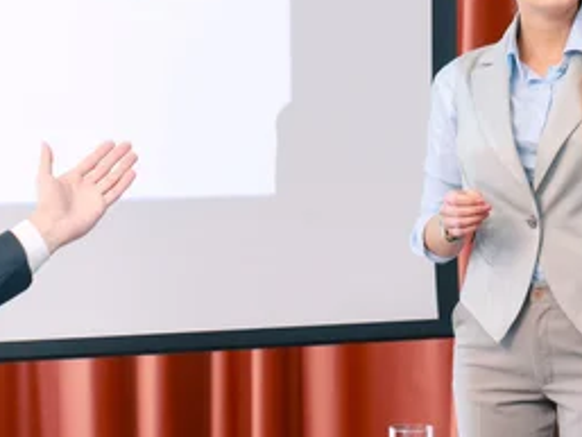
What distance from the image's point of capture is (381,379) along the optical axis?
792cm

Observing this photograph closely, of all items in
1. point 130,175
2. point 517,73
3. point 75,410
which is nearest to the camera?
point 130,175

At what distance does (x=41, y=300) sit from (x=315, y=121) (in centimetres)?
70

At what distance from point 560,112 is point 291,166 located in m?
0.79

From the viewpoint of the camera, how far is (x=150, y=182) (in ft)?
20.2

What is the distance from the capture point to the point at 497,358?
576 cm

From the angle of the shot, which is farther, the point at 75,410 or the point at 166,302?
the point at 75,410

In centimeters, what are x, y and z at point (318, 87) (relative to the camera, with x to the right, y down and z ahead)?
(5, -25, 640)

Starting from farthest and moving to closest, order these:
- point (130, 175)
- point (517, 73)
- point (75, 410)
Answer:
point (75, 410) > point (517, 73) > point (130, 175)

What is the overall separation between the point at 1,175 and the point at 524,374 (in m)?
1.01

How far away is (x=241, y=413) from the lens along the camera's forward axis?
25.5ft

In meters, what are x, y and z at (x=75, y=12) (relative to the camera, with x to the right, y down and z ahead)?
(-0.39, -0.37, 6.06)

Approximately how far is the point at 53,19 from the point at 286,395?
1987mm

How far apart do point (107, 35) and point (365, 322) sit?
804 mm

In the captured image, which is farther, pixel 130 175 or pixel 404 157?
pixel 404 157

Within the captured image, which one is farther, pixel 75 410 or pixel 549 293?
pixel 75 410

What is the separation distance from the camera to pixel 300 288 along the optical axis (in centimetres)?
637

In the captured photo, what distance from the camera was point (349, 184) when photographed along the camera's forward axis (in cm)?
645

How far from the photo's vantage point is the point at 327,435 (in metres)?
7.84

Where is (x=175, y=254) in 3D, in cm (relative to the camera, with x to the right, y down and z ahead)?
(-21, 7, 621)

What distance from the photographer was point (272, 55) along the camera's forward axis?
20.8 ft

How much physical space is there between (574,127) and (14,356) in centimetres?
109

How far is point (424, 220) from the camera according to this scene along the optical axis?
5895mm
